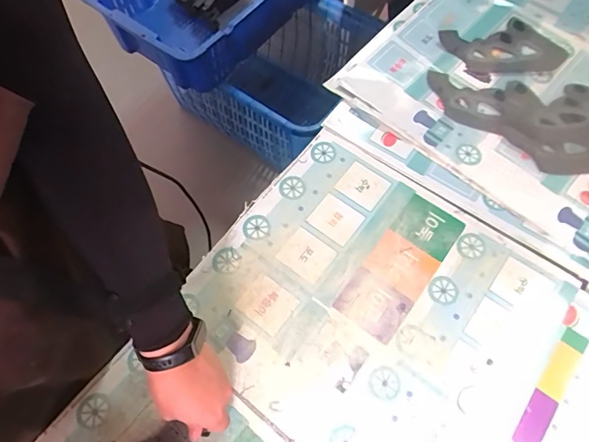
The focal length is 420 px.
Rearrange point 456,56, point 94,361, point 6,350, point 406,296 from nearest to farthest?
point 6,350 < point 94,361 < point 406,296 < point 456,56

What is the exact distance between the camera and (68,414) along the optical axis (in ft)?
1.648

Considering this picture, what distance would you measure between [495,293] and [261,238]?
1.098 ft

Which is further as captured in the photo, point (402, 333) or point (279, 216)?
point (279, 216)

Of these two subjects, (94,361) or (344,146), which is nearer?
(94,361)

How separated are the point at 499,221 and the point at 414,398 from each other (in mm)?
295

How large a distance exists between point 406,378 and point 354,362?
68 mm

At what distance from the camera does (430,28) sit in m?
0.813

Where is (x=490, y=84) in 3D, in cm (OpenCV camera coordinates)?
(36.0, -25.0, 76.6)

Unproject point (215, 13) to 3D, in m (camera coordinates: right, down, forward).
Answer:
(-0.234, -0.611, 1.232)

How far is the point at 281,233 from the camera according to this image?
60.6cm

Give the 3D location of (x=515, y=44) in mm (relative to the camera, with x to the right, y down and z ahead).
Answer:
(430, -342, 813)

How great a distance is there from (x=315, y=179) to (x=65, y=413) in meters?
0.451

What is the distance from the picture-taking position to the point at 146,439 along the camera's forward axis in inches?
19.40

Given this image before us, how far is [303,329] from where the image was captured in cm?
54.9

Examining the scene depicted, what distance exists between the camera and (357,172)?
2.158ft

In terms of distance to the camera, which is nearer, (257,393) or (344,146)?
(257,393)

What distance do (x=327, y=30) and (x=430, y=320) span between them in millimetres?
1259

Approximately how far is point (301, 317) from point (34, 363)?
30.1cm

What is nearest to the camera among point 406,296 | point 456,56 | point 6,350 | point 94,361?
point 6,350

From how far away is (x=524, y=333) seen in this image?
56.0 cm

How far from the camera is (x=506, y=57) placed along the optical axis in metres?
0.805

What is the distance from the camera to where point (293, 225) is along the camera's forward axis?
0.612 meters
